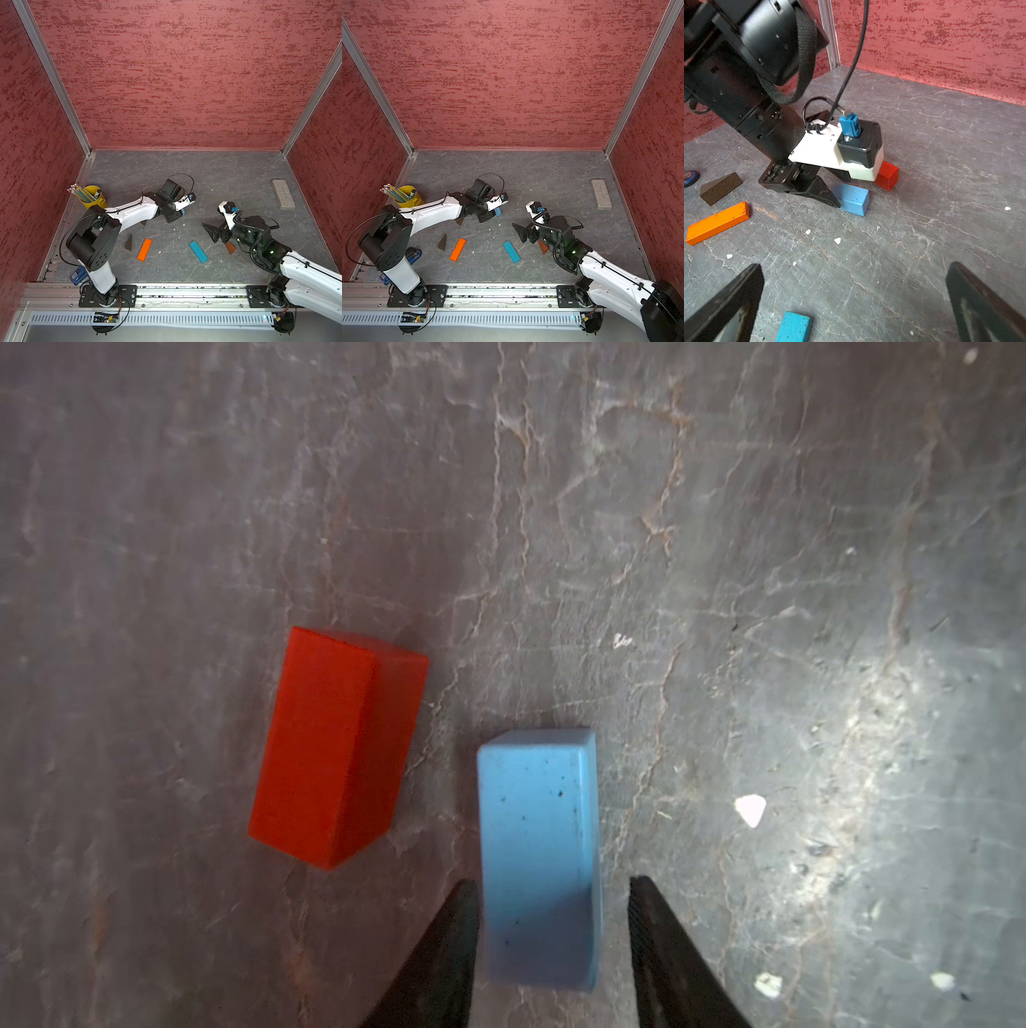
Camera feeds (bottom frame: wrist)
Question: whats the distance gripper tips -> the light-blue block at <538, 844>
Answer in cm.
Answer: 1.2 cm.

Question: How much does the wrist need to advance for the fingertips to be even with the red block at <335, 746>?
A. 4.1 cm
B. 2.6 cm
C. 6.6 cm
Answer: B

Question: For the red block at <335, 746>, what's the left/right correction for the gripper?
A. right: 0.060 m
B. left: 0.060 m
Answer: B

